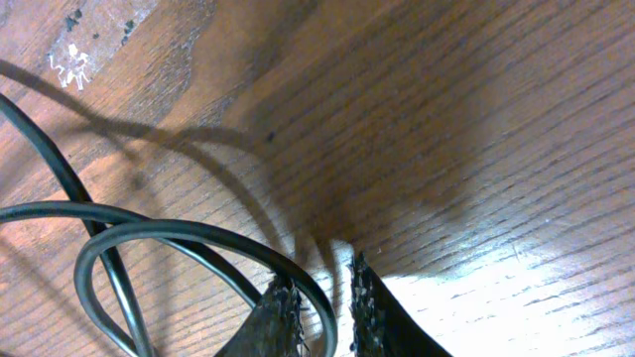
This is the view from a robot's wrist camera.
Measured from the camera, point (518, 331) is 0.10 metres away.
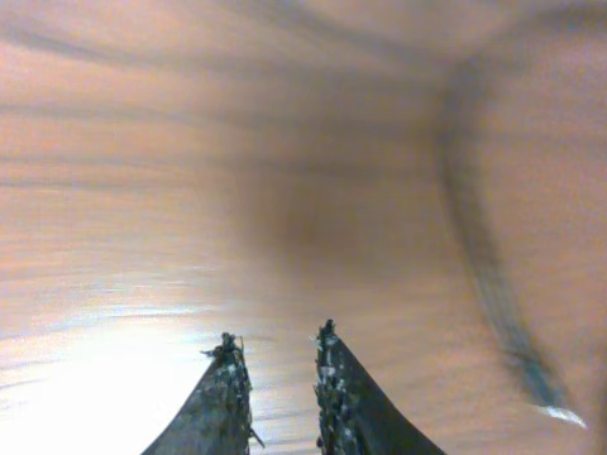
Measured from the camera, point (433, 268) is 0.15 metres away.
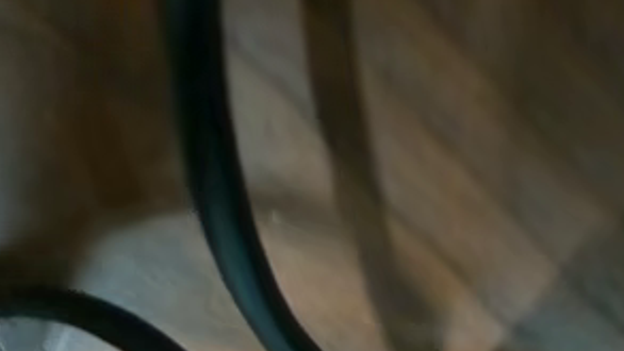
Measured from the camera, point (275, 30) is 0.07 metres away.
